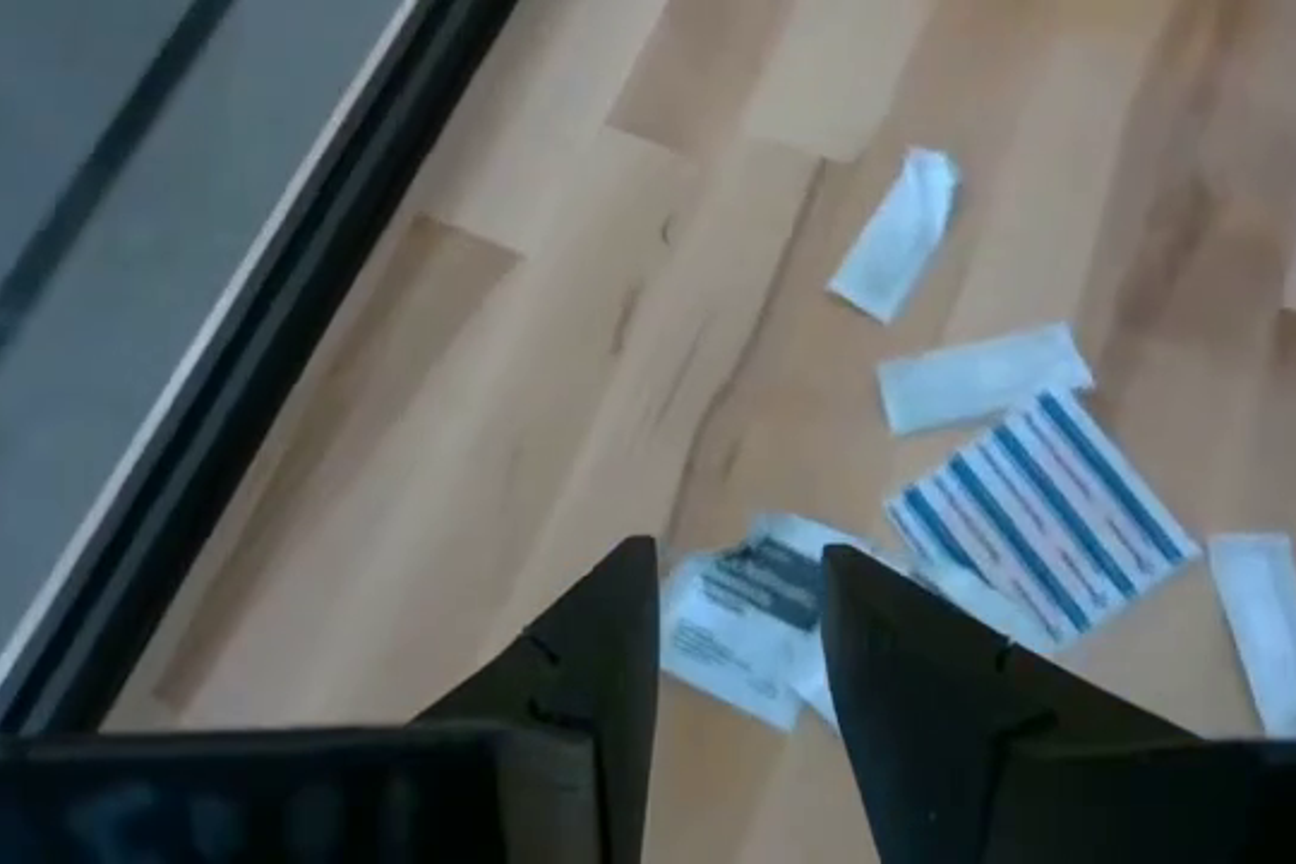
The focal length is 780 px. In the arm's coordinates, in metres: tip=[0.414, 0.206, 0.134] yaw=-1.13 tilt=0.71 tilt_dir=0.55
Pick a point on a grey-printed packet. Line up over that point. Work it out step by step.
Grey-printed packet: pixel (740, 610)
Going straight down, the gripper lands at: (752, 651)
Error right in the picture ≈ -0.002 m
Error up in the picture ≈ 0.011 m
Picture right, in the arm's axes = (cos(yaw), sin(yaw)) = (cos(-1.13), sin(-1.13)) = (0.427, -0.904)
Picture up, in the arm's axes = (-sin(yaw), cos(yaw)) = (0.904, 0.427)
Move = error right · picture right + error up · picture up = -0.002 · (0.427, -0.904) + 0.011 · (0.904, 0.427) = (0.009, 0.007) m
Goal = tip + move = (0.414, 0.206) + (0.009, 0.007) = (0.423, 0.213) m
Distance to move = √(0.009² + 0.007²) = 0.011 m
Lined up to begin with (within 0.02 m)? 0.011 < 0.02, so yes
